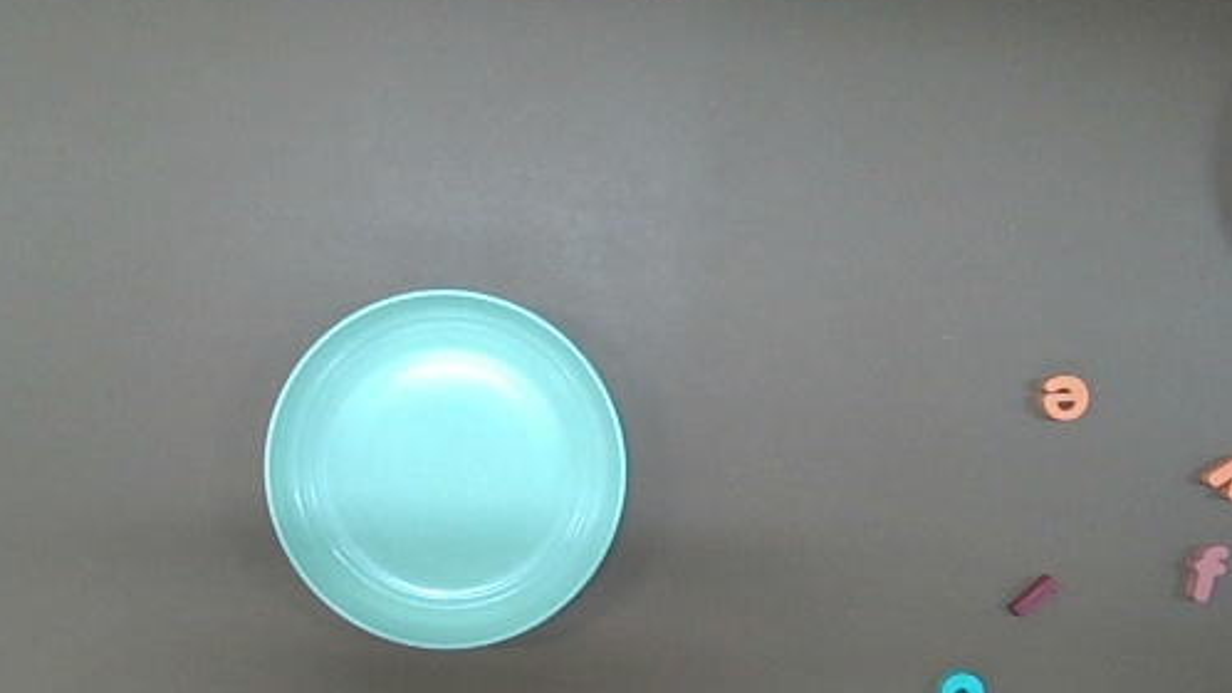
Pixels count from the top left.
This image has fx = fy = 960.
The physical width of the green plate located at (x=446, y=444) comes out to 195 mm.
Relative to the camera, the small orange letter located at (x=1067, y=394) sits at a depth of 532 mm.
